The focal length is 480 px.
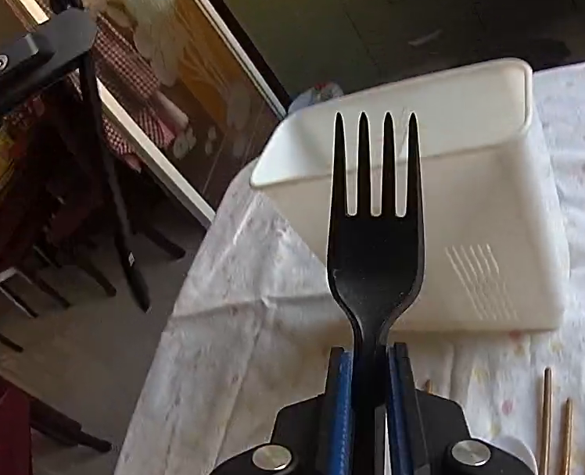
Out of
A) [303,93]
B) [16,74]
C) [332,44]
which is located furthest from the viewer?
[303,93]

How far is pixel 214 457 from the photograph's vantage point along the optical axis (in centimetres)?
34.9

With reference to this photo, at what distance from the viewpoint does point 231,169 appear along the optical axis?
5.122 feet

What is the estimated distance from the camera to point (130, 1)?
1.310 m

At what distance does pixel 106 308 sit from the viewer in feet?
7.163

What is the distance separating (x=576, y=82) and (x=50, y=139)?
222.2 centimetres

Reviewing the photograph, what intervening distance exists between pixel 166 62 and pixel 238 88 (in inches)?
15.19

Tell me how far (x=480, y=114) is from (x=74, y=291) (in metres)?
2.710

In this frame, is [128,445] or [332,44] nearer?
[128,445]

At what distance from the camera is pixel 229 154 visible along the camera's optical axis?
158.2 cm

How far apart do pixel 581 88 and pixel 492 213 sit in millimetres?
292

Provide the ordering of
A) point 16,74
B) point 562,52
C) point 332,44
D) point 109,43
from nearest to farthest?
point 16,74 < point 109,43 < point 562,52 < point 332,44

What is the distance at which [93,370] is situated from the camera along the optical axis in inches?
75.71

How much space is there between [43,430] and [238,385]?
62.22 inches

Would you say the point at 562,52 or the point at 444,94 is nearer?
the point at 444,94

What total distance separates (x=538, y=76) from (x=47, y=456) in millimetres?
2173

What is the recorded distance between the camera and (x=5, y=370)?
2502 millimetres

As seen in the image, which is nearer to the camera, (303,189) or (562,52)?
(303,189)

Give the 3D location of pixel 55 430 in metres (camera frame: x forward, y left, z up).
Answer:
(1.507, 0.885, -0.686)

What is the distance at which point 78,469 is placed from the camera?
1.578 m

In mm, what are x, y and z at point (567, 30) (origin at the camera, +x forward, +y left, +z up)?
(1621, -1103, 877)

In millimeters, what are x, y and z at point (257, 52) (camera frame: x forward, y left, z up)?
(1970, 166, 792)

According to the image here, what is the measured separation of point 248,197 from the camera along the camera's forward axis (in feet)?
1.893
